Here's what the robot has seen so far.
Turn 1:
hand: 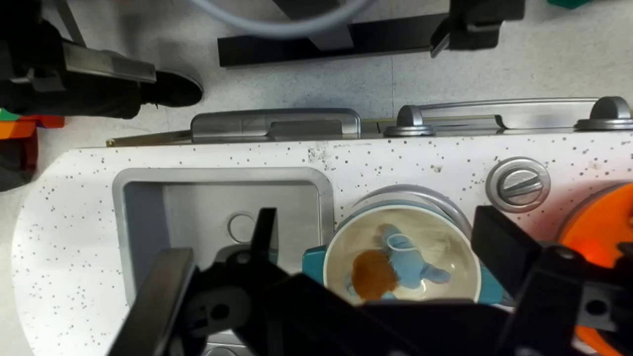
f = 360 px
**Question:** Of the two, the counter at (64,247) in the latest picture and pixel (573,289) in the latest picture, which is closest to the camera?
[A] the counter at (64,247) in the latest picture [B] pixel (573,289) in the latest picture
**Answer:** B

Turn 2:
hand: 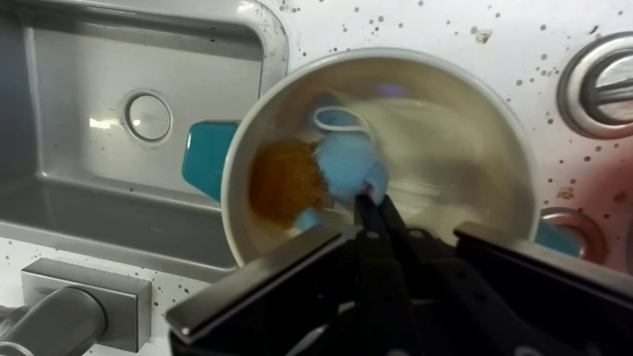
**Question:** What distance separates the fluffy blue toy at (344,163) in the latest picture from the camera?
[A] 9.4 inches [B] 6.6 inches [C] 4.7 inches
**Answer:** B

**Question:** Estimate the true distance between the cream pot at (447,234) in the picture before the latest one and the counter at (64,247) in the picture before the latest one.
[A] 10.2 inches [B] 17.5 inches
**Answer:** B

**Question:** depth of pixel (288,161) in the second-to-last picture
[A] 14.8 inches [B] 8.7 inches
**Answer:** A

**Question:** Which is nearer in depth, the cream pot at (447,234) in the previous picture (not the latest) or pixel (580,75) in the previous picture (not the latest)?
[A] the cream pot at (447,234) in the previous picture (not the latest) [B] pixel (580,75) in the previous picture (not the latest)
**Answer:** A

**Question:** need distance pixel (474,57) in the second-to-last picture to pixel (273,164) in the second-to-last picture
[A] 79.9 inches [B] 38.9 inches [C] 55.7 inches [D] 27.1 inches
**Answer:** D

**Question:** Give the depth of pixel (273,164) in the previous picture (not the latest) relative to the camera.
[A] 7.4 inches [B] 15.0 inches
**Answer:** B

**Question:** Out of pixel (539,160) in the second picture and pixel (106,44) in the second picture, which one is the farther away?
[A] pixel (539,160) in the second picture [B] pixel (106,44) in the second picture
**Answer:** B

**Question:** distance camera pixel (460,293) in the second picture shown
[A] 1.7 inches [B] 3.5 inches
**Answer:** B

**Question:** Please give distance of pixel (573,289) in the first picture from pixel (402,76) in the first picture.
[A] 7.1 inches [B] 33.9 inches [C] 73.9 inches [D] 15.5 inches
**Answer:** B

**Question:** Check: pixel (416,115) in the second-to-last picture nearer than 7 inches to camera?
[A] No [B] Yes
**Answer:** A

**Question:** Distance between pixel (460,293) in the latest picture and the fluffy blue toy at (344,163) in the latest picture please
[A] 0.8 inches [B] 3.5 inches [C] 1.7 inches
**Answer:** B

